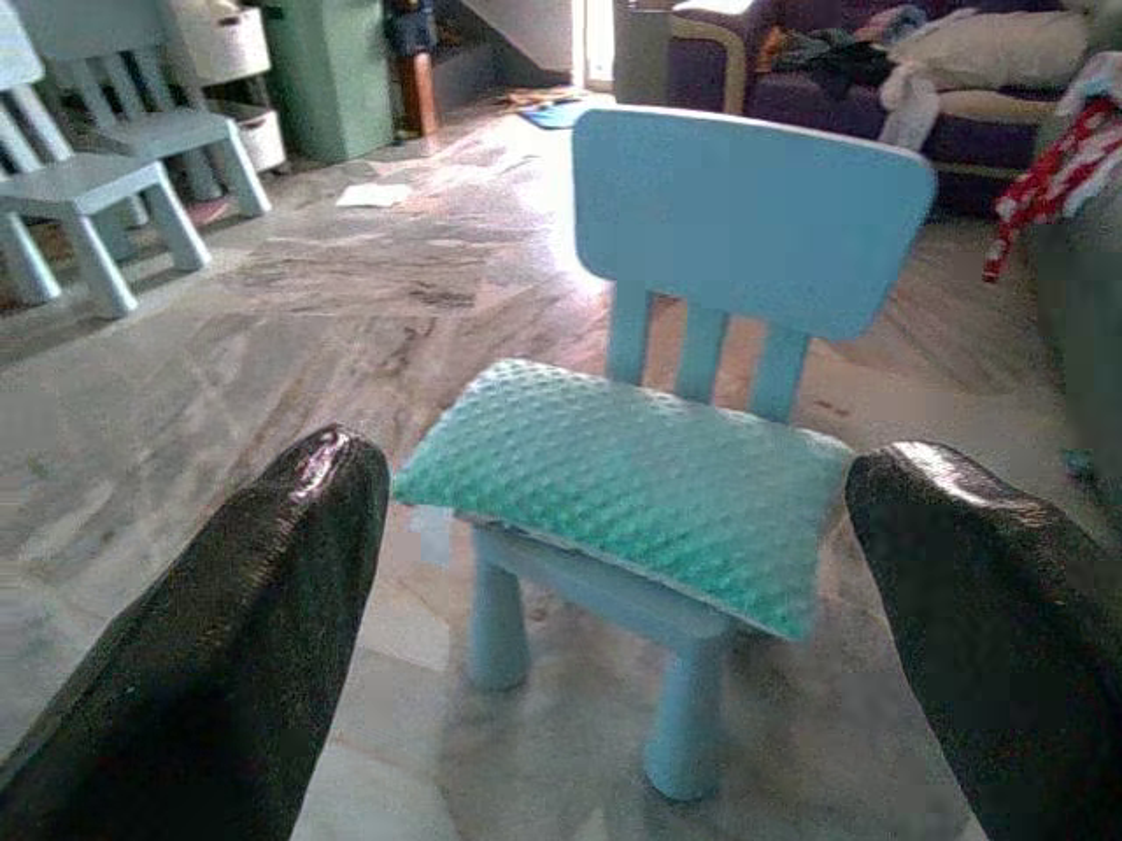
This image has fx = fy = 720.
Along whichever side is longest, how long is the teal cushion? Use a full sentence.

The longest visible dimension of the teal cushion is 397 millimeters.

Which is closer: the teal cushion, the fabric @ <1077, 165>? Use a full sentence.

In the depth comparison of the teal cushion and the fabric @ <1077, 165>, the closer one is the teal cushion.

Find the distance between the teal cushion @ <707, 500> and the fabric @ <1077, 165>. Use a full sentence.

The teal cushion @ <707, 500> and the fabric @ <1077, 165> sit about 1197 millimeters from each other.

